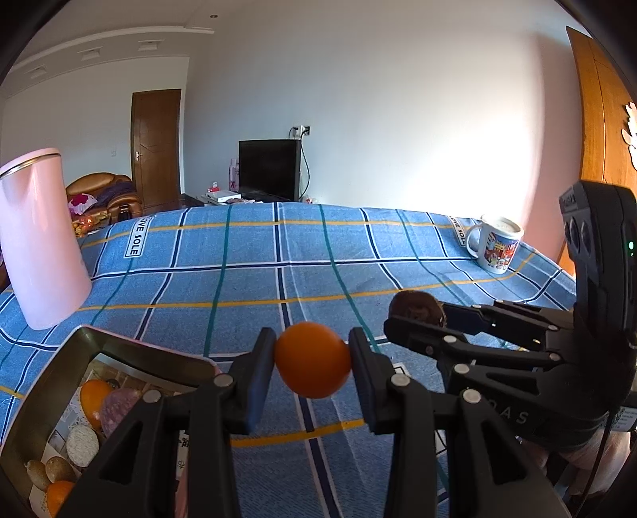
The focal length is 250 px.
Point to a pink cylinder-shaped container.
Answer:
(40,239)

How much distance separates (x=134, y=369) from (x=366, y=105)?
1.55 metres

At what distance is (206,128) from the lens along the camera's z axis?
8.580 feet

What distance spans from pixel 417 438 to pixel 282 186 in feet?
5.71

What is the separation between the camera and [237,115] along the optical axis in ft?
6.75

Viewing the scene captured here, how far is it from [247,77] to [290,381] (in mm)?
2676

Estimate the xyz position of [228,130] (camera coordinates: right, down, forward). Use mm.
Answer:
(-917, -1570, 2257)

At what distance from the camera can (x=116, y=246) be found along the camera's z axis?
11.92 inches

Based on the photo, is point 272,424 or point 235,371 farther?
point 272,424

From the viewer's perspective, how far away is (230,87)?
201.8cm

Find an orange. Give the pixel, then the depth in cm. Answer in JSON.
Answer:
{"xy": [313, 361], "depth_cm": 10.2}

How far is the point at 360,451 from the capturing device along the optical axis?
0.13 meters

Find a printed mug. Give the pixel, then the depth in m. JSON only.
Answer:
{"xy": [498, 247], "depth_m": 0.356}

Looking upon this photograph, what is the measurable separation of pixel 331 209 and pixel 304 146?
1.45 m

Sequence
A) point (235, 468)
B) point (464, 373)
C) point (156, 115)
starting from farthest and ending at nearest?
point (156, 115) → point (235, 468) → point (464, 373)

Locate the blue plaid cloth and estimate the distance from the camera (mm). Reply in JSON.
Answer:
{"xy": [247, 279], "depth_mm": 306}

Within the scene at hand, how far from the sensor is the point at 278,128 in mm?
1728

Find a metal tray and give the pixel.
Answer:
(80, 343)

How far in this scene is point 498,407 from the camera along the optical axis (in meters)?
0.06

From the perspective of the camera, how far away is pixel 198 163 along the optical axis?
307.6 cm

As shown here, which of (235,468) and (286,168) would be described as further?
(286,168)

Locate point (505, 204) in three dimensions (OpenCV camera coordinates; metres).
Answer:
(0.917, -0.325, 0.849)
